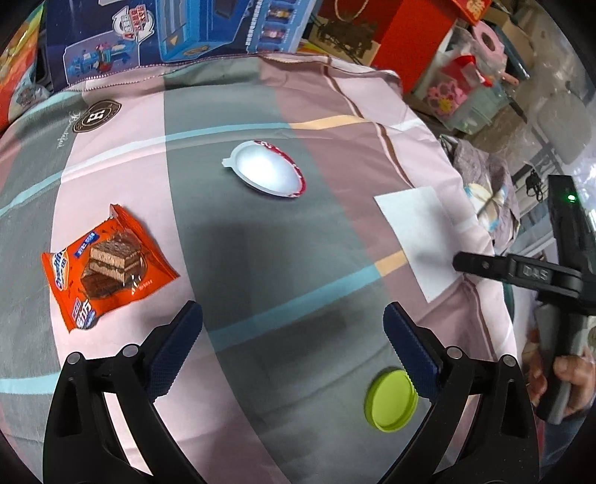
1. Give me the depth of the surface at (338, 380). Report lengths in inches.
5.8 inches.
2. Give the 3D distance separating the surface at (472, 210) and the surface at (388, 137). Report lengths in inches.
7.4 inches.
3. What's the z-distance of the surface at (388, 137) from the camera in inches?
11.8 inches.
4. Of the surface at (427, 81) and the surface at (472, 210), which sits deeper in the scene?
The surface at (427, 81).
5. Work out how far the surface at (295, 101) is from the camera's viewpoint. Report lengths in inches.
11.2 inches.
